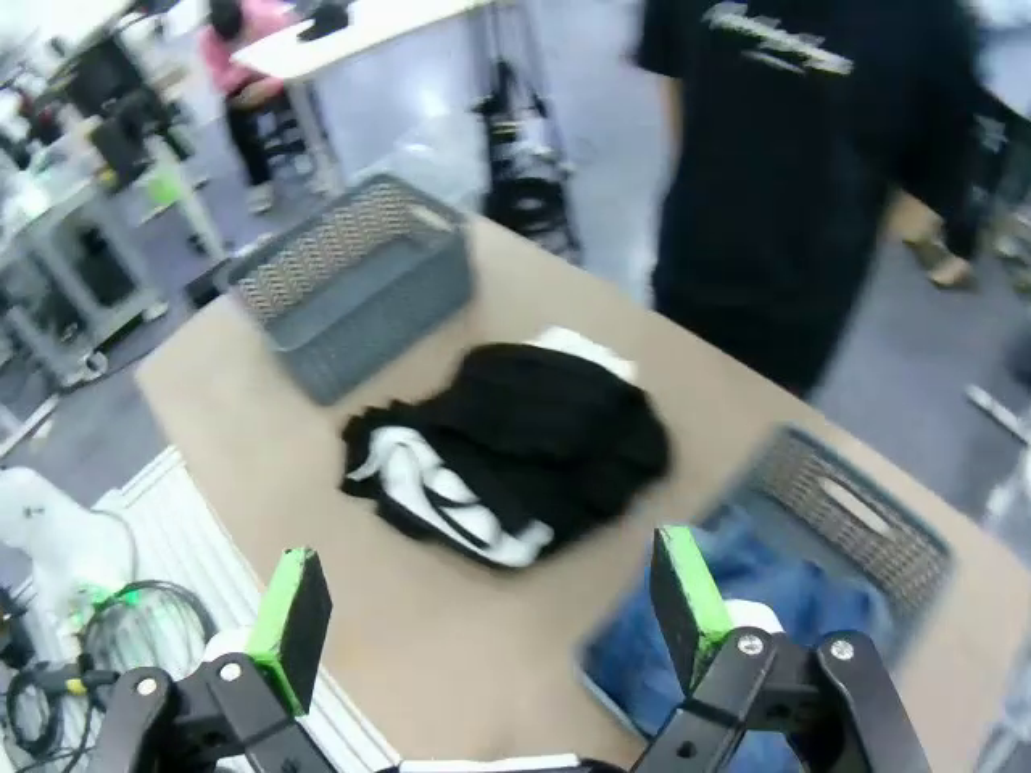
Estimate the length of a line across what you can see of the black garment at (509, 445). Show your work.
Actual span ≈ 36.0 cm
Endpoints: (352, 421), (664, 470)
Span in pixels = √((664 - 352)² + (470 - 421)²) = 316 px
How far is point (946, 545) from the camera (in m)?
0.41
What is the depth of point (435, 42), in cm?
351.8
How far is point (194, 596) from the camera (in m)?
0.73
